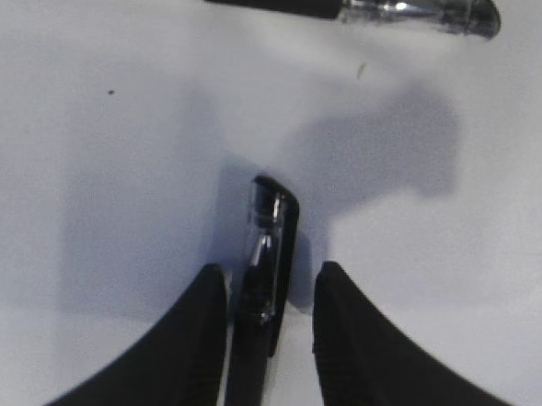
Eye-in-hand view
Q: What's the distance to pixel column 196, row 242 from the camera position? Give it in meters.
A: Approximately 0.118 meters
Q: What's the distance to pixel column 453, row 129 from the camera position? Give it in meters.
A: Approximately 0.117 meters
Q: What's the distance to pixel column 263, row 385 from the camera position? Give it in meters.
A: Approximately 0.129 meters
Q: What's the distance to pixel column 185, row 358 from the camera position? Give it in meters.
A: Approximately 0.076 meters
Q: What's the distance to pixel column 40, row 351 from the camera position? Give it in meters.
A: Approximately 0.122 meters
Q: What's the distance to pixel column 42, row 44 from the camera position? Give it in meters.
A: Approximately 0.098 meters
